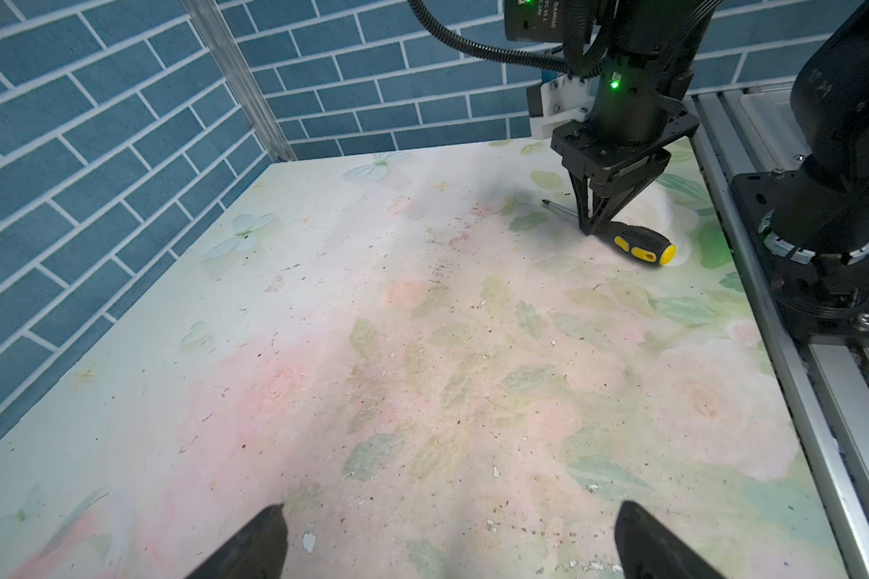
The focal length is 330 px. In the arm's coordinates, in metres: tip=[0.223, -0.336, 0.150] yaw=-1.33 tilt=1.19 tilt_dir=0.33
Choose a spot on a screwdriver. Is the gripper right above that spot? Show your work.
Screwdriver: at (643, 242)
Spot straight below the gripper: (496, 570)
Error right in the picture ≈ 0.162 m
Error up in the picture ≈ 0.227 m
Picture right, in the arm's axes = (cos(yaw), sin(yaw)) = (cos(-1.33), sin(-1.33)) = (0.238, -0.971)
Picture up, in the arm's axes = (-sin(yaw), cos(yaw)) = (0.971, 0.238)
Move = error right × picture right + error up × picture up = 0.162 × (0.238, -0.971) + 0.227 × (0.971, 0.238) = (0.259, -0.103) m
Target = tip + move = (0.223, -0.336) + (0.259, -0.103) = (0.482, -0.439) m
Distance to move = √(0.259² + (-0.103)²) = 0.279 m
Lined up (within 0.02 m)? 0.279 ≥ 0.02, so no
